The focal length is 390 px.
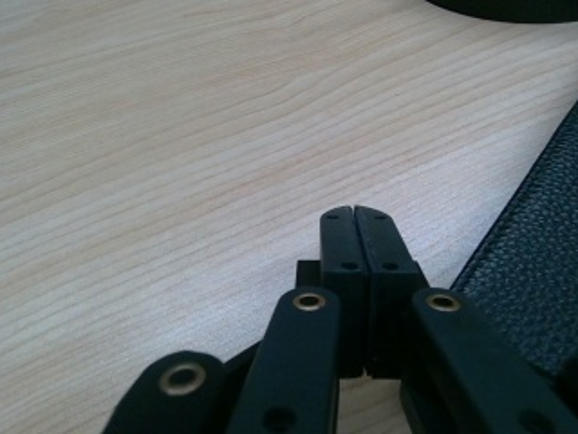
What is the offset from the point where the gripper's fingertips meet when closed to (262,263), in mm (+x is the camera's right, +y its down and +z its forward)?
(-26, 8, 20)

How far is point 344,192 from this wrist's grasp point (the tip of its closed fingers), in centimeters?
3.6

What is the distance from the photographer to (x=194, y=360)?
2.48 inches

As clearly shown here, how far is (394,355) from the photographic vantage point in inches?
3.11

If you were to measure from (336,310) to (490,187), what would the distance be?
0.317 ft

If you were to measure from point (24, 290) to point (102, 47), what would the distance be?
0.15 metres

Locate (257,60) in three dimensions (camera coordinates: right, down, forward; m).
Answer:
(-0.016, -0.080, 0.202)

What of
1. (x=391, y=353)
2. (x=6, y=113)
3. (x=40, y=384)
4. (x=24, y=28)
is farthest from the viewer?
(x=24, y=28)

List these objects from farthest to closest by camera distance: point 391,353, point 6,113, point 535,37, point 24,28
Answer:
point 24,28, point 6,113, point 535,37, point 391,353

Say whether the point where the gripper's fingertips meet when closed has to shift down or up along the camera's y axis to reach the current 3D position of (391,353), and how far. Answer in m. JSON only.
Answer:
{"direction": "down", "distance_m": 0.020}

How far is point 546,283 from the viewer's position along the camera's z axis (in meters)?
0.09

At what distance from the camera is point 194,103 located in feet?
0.61

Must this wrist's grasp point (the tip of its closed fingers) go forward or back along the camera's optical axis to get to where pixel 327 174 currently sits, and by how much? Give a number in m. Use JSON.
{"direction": "forward", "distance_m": 0.038}

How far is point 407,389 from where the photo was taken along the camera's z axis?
2.94 inches

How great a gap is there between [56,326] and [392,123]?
143 millimetres

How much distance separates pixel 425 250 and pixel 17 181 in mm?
169

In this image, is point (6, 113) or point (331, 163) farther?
point (6, 113)

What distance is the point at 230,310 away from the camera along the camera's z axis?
12.4 cm

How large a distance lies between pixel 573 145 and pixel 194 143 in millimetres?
142

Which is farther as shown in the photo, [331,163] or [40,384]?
[331,163]

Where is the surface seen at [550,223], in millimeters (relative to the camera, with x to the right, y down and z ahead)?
(67, 2, 96)

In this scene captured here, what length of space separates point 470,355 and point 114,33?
258 mm

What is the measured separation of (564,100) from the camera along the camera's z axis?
0.511ft

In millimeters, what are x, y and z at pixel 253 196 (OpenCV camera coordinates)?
(-13, -8, 150)

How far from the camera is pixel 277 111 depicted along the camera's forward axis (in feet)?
0.58

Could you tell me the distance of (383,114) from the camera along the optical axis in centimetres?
16.5

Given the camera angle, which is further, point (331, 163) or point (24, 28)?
point (24, 28)
